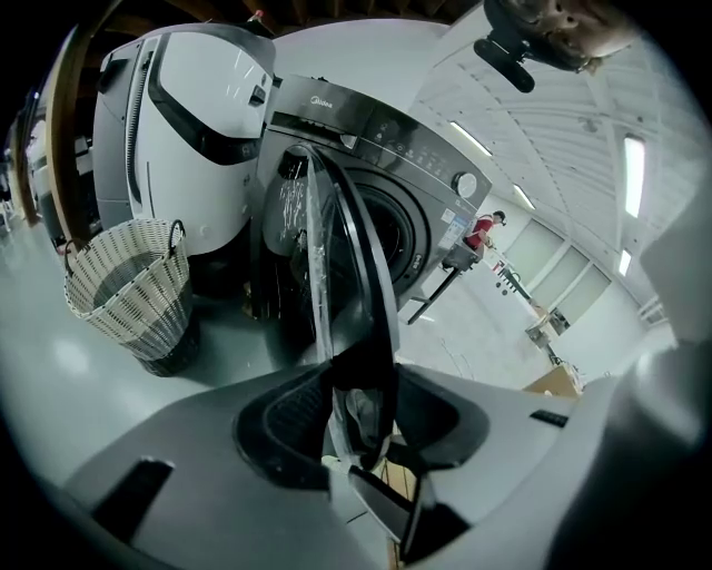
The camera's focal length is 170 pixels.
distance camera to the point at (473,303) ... 256.6 centimeters
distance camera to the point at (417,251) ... 49.9 centimeters
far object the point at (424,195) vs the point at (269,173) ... the point at (424,195)
